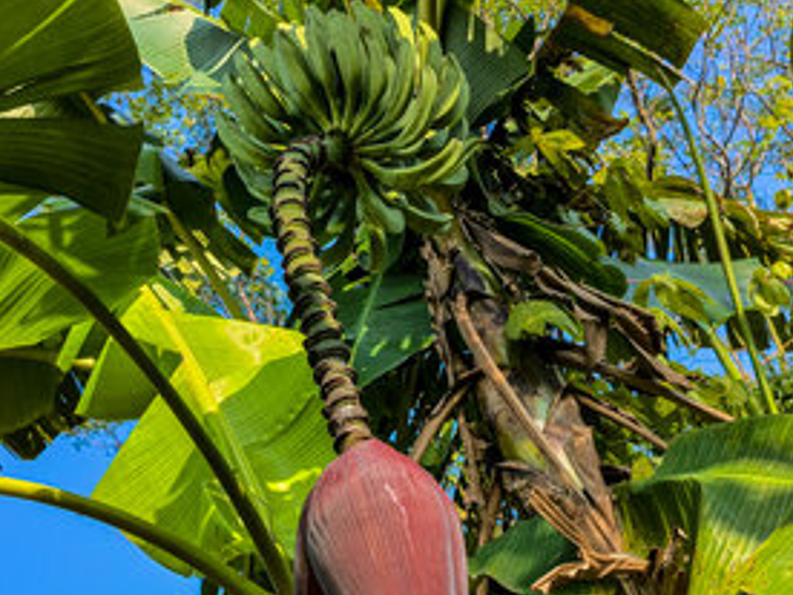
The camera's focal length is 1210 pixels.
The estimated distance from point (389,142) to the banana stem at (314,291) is 640 mm.
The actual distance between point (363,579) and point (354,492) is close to 79 mm.
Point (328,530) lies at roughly 1090 mm from the camera.
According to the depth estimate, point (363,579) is 1062 mm from the camera.
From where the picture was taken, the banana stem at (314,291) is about 1171 mm away.
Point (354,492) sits 1089 mm from the camera.
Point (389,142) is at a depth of 1744 mm.
